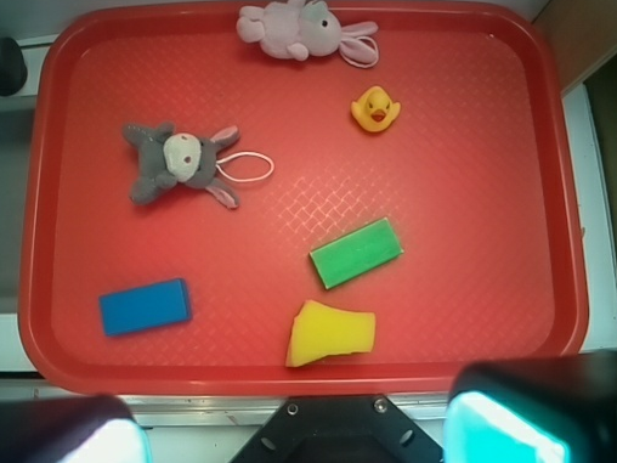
pixel column 254, row 201 distance from lens:
29.6 centimetres
est. distance pixel column 415, row 49 to the small dark-gray plush animal seen at column 175, row 163:
20.6 centimetres
distance between pixel column 475, row 221 and pixel column 536, row 61:
13.9 centimetres
the small dark-gray plush animal seen at column 175, row 163 distance to camera:
26.5 centimetres
depth to pixel column 415, row 49:
32.0 centimetres
